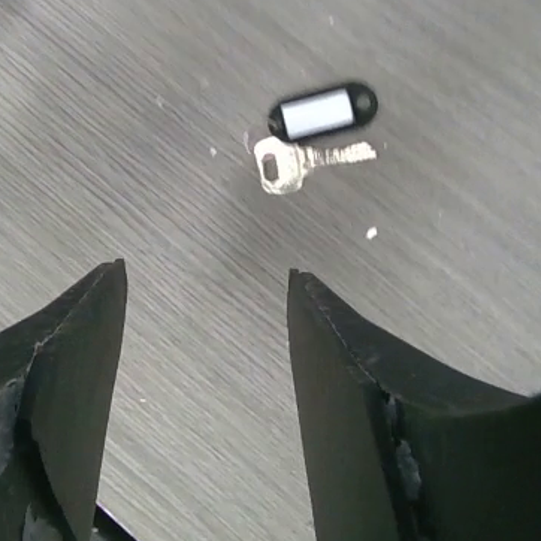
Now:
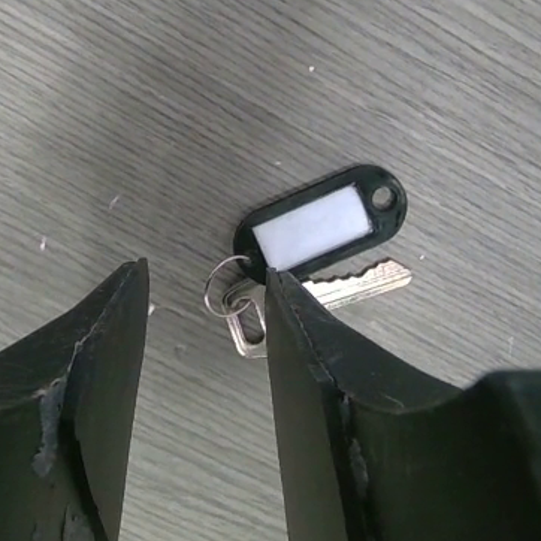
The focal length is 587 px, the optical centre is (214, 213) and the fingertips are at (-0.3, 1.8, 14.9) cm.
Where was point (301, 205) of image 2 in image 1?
[312, 98]
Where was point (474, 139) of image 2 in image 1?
[426, 76]
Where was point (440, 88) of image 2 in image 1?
[407, 43]
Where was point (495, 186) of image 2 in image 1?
[437, 108]
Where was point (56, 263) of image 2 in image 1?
[165, 115]
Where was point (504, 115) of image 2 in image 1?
[447, 65]
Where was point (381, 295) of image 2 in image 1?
[356, 167]
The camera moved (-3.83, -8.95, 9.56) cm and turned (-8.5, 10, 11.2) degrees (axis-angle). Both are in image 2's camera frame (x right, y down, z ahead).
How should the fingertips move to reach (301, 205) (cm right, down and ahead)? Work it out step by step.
In image 1: (312, 98)
Lens distortion: small
With the camera's turn undone = (312, 98) rotated by (8.5, -10, -11.2) degrees = (177, -1)
Disparity in y = -1 - 205 = -206 px
Pixels from centre = -1 - 213 = -214 px
Depth = (focal length * move down - pixels from centre * move ahead) / disparity = (587 * (-8.95) - (-214) * 9.56) / (-206) = (-5253.65 - (-2045.84)) / (-206) = -3207.81 / (-206) = 15.6 cm
Right of the camera = (x - centre x) * depth / focal length = (301 - 214) * 15.6 / 587 = 2.3 cm
Down from the camera = (y - centre y) * depth / focal length = (205 - 213) * 15.6 / 587 = -0.2 cm
From the fingertips = (right, down, depth) - fingertips = (2.3, -0.2, 15.6) - (-0.3, 1.8, 14.9) = (2.6, -2.0, 0.7) cm
Between the fingers? no
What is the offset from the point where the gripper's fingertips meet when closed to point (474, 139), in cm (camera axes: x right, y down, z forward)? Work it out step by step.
In image 1: (426, 76)
Lens distortion: small
With the camera's turn undone = (426, 76) rotated by (8.5, -10, -11.2) degrees = (285, -41)
Disparity in x = 285 - 474 = -189 px
Pixels from centre = 285 - 214 = 71 px
Depth = (focal length * move right - pixels from centre * move ahead) / disparity = (587 * (-3.83) - 71 * 9.56) / (-189) = (-2248.21 - 678.76) / (-189) = -2926.97 / (-189) = 15.5 cm
Right of the camera = (x - centre x) * depth / focal length = (474 - 214) * 15.5 / 587 = 6.9 cm
Down from the camera = (y - centre y) * depth / focal length = (139 - 213) * 15.5 / 587 = -2.0 cm
From the fingertips = (right, down, depth) - fingertips = (6.9, -2.0, 15.5) - (-0.3, 1.8, 14.9) = (7.2, -3.8, 0.6) cm
Between the fingers? no
